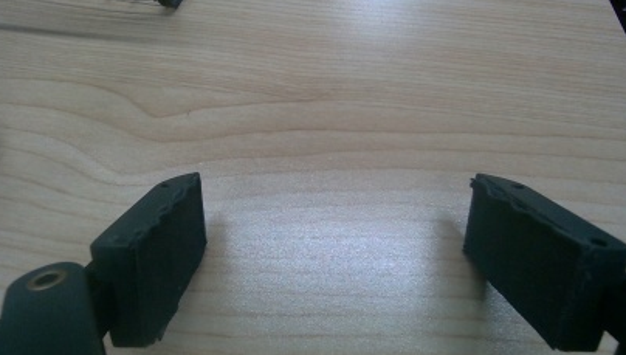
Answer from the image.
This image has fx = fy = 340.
In camera coordinates, point [488, 292] has a depth of 0.098 m.
Point [496, 154] and point [42, 30] differ in depth, and the closer of them is point [496, 154].
In camera coordinates, point [598, 31] has a depth of 0.151 m.
Checking point [223, 169] against point [6, 56], the farther from the camera turns out to be point [6, 56].
Measured from the camera, point [420, 312] is 0.095 m away.
